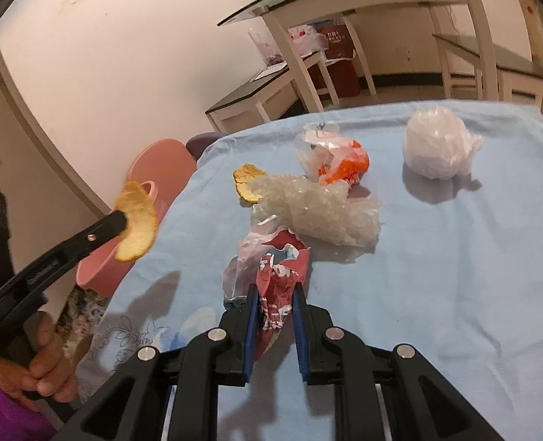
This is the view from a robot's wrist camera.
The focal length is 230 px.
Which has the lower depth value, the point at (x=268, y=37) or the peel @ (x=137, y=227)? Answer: The peel @ (x=137, y=227)
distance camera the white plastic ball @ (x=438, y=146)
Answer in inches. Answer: 5.0 in
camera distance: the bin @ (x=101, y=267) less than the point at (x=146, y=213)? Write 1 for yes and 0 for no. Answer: 0
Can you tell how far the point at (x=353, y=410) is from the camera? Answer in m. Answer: 0.041 m
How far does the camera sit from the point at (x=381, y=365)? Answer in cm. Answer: 6.2 cm
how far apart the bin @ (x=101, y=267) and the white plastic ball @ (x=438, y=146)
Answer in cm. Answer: 37.8 cm
